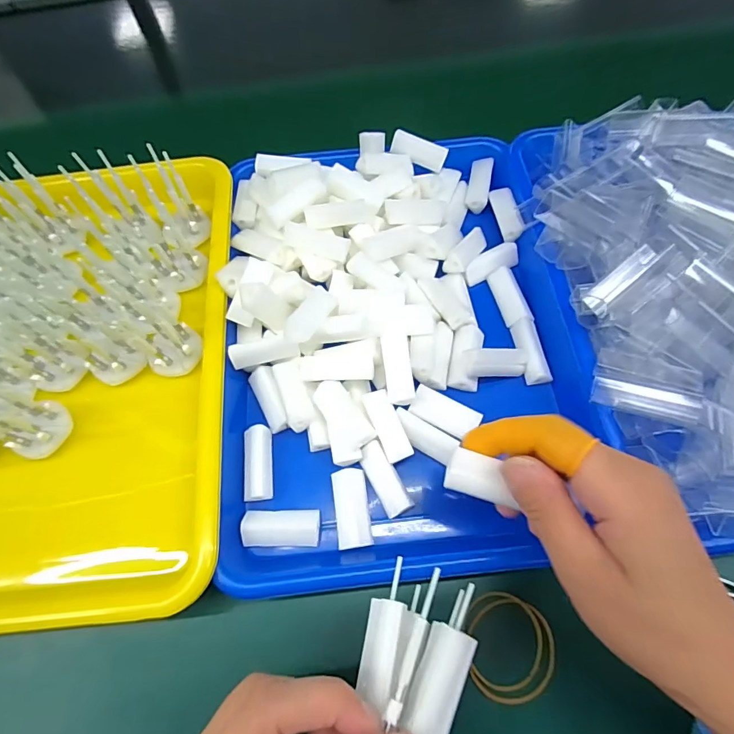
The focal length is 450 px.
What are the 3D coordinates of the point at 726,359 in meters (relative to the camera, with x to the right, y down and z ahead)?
(0.209, -0.005, 0.262)

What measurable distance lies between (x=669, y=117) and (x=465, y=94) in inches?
75.55

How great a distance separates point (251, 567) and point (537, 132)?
15.27 inches

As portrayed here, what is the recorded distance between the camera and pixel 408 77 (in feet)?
6.516

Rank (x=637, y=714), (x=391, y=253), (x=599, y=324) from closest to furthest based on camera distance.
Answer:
(x=637, y=714) → (x=599, y=324) → (x=391, y=253)

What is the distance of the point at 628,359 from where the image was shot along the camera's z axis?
281mm

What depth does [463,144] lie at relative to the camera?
0.384m

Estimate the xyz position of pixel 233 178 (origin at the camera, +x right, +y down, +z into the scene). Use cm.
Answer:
(-10.9, -15.5, 37.1)

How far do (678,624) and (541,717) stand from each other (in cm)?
12.3

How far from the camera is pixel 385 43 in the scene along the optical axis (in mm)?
1933

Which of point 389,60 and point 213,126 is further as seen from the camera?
point 213,126

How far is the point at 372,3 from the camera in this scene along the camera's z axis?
6.113 ft

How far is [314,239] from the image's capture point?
328mm

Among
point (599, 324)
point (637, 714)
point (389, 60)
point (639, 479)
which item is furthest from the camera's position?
point (389, 60)

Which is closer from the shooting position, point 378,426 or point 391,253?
point 378,426

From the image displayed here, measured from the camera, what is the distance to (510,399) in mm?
313

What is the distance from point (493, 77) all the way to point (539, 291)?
6.514 feet

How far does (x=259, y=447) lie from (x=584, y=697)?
22.8cm

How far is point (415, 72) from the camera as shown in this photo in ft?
6.490

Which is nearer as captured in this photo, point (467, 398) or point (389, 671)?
point (389, 671)

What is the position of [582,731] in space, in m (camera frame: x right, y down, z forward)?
(0.113, 0.191, 0.236)

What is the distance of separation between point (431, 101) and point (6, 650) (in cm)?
226.4

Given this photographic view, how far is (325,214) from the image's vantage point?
0.328 metres
